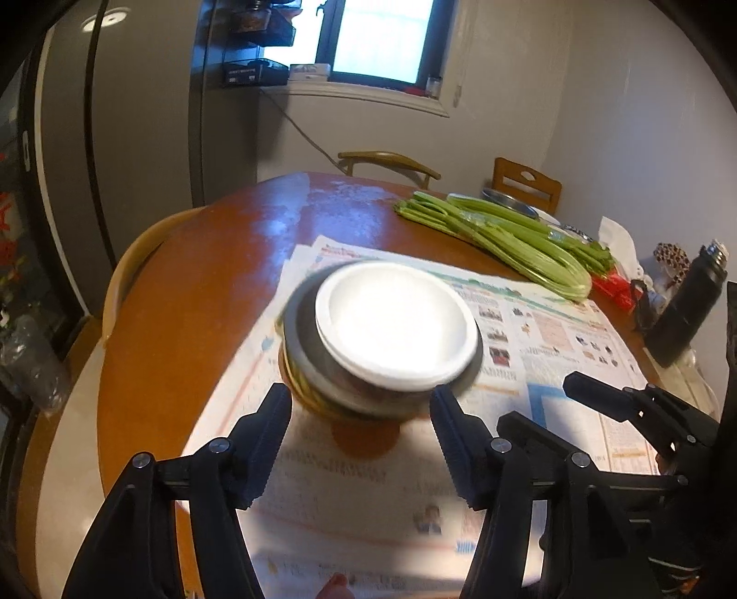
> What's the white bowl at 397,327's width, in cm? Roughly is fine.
About 11 cm.
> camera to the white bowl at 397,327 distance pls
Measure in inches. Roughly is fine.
About 8 in.
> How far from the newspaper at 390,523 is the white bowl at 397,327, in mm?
About 142 mm.
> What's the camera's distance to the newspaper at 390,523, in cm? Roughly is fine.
About 15 cm.
